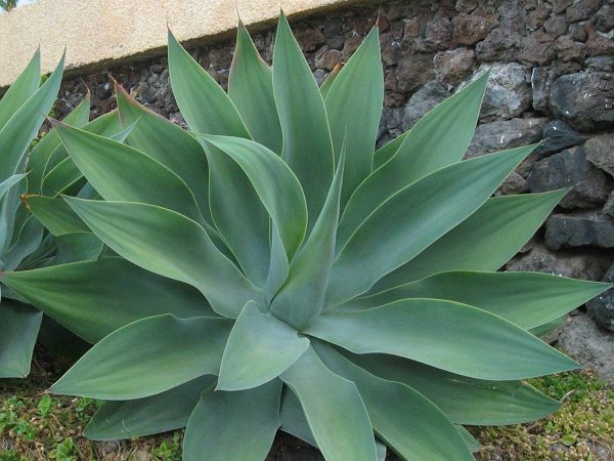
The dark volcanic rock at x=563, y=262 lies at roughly 3.1 m from the camera.
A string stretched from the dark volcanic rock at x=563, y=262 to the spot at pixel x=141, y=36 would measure 1.9 m.
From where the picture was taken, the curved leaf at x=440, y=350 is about 1.9 m away.
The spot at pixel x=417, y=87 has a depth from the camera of 3.3 m.
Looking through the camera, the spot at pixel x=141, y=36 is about 4.1 m away.
